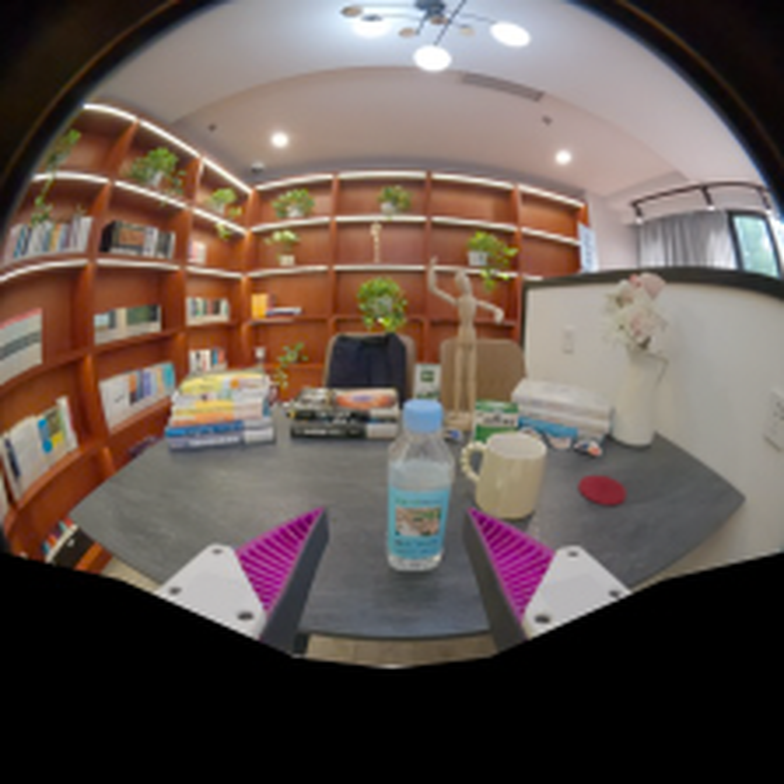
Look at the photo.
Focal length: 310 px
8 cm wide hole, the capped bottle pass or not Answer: Yes
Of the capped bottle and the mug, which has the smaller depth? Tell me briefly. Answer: The capped bottle is the nearer one.
